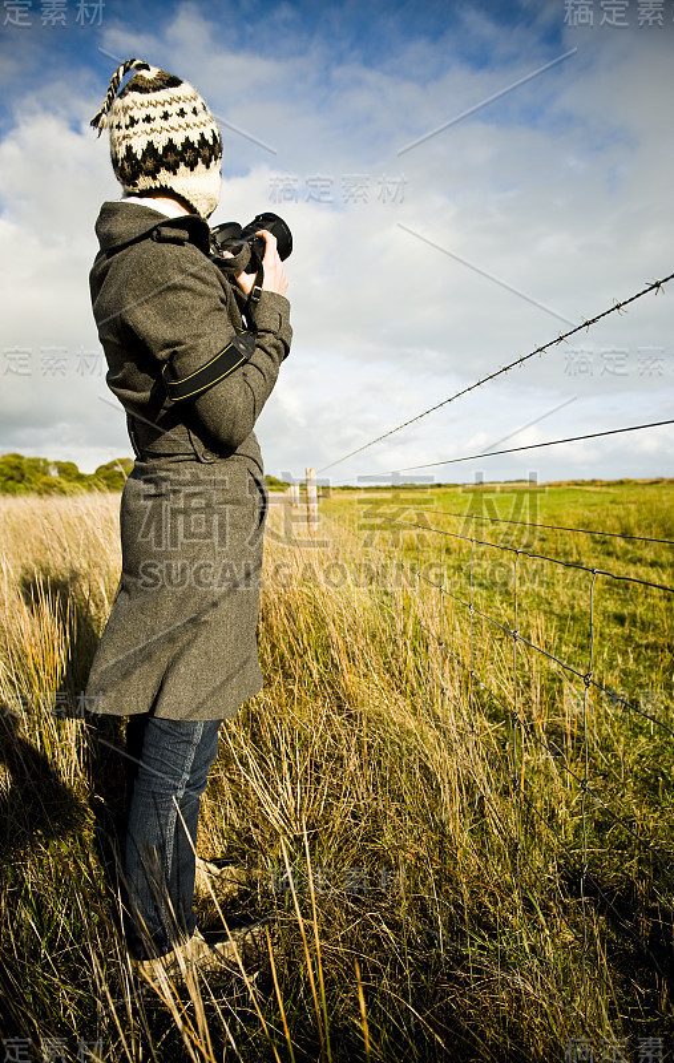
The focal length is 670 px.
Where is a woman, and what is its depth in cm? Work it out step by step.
Pixel: (178, 484)
Endpoints: (165, 962), (178, 79)
Size in pixels = √((178 − 165)² + (962 − 79)²) = 883 px
Real size ≈ 166.3 cm
Depth = focal length × real size / size in pixels = 670 × 166.3 / 883 = 126.2 cm
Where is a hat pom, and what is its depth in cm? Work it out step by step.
Pixel: (113, 91)
Endpoints: (93, 128), (136, 59)
Size in pixels = √((136 − 93)² + (128 − 59)²) = 81 px
Real size ≈ 16.1 cm
Depth = focal length × real size / size in pixels = 670 × 16.1 / 81 = 133.2 cm
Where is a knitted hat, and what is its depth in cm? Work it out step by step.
Pixel: (162, 136)
Endpoints: (116, 71), (213, 210)
Size in pixels = √((213 − 116)² + (210 − 71)²) = 169 px
Real size ≈ 30.9 cm
Depth = focal length × real size / size in pixels = 670 × 30.9 / 169 = 122.5 cm
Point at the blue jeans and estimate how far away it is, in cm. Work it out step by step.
Pixel: (164, 828)
Endpoints: (150, 956), (172, 722)
Size in pixels = √((172 − 150)² + (956 − 722)²) = 235 px
Real size ≈ 45.4 cm
Depth = focal length × real size / size in pixels = 670 × 45.4 / 235 = 129.4 cm
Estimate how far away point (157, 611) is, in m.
1.263
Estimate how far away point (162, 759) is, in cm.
127.0
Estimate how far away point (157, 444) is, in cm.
126.0
